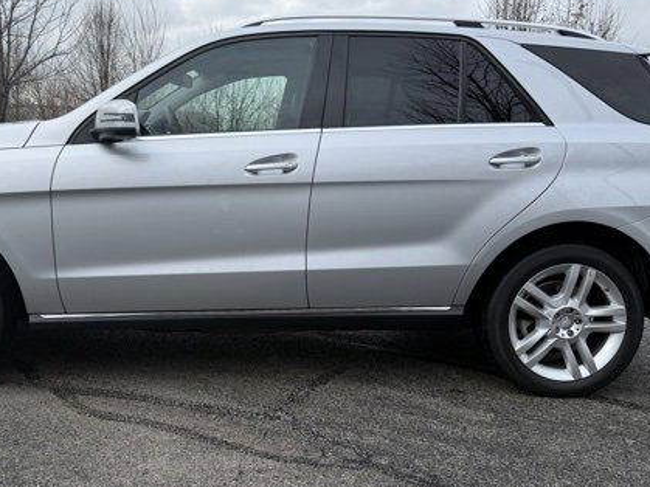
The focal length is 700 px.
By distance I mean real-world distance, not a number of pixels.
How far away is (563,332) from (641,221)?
649 millimetres

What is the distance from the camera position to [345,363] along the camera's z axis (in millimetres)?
4042

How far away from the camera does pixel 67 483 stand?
8.26 feet

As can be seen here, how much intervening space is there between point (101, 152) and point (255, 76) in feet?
2.82

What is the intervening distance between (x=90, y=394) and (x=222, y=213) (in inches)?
43.5

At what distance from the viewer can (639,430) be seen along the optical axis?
3.32m

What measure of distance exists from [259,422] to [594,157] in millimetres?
2032

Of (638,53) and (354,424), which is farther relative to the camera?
(638,53)

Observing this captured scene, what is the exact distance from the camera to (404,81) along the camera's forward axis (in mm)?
3561

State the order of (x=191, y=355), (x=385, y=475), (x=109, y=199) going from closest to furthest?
(x=385, y=475) < (x=109, y=199) < (x=191, y=355)

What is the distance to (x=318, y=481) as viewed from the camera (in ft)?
8.65

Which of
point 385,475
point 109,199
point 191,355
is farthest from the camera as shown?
point 191,355

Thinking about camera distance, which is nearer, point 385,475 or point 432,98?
point 385,475

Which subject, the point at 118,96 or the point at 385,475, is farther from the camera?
the point at 118,96

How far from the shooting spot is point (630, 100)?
367 cm

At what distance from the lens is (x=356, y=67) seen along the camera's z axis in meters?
3.53

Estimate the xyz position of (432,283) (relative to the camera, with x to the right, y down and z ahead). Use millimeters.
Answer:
(518, 193, 3512)

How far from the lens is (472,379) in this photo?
12.8 ft

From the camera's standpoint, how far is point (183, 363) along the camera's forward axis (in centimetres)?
390

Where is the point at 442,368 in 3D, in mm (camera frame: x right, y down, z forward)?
(658, 703, 4055)

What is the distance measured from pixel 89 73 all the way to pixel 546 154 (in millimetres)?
15287

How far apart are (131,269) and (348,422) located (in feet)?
4.08

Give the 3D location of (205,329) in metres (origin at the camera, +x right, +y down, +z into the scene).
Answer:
(-0.59, 0.42, 3.44)
